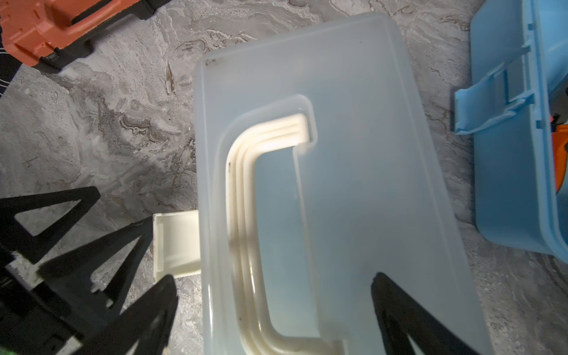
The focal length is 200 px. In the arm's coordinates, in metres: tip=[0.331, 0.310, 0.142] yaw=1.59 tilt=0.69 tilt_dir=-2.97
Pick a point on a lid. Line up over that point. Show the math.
Lid: pixel (287, 111)
Spot straight below the gripper: (292, 250)
Error right in the picture ≈ 0.004 m
Error up in the picture ≈ 0.091 m
Picture right, in the arm's axes = (cos(yaw), sin(yaw)) = (cos(1.59), sin(1.59)) = (-0.019, 1.000)
Picture up, in the arm's axes = (-sin(yaw), cos(yaw)) = (-1.000, -0.019)
Move = error right × picture right + error up × picture up = 0.004 × (-0.019, 1.000) + 0.091 × (-1.000, -0.019) = (-0.091, 0.002) m
Target = tip + move = (0.331, 0.310) + (-0.091, 0.002) = (0.240, 0.312) m
Length of the move = √((-0.091)² + 0.002²) = 0.091 m
Already lined up (within 0.02 m)? 0.091 ≥ 0.02, so no
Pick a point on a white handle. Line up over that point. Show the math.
White handle: pixel (281, 133)
Spot straight below the gripper: (292, 250)
Error right in the picture ≈ 0.000 m
Error up in the picture ≈ 0.077 m
Picture right, in the arm's axes = (cos(yaw), sin(yaw)) = (cos(1.59), sin(1.59)) = (-0.019, 1.000)
Picture up, in the arm's axes = (-sin(yaw), cos(yaw)) = (-1.000, -0.019)
Move = error right × picture right + error up × picture up = 0.000 × (-0.019, 1.000) + 0.077 × (-1.000, -0.019) = (-0.077, -0.001) m
Target = tip + move = (0.331, 0.310) + (-0.077, -0.001) = (0.254, 0.309) m
Length of the move = √((-0.077)² + (-0.001)²) = 0.077 m
Already lined up (within 0.02 m)? 0.077 ≥ 0.02, so no
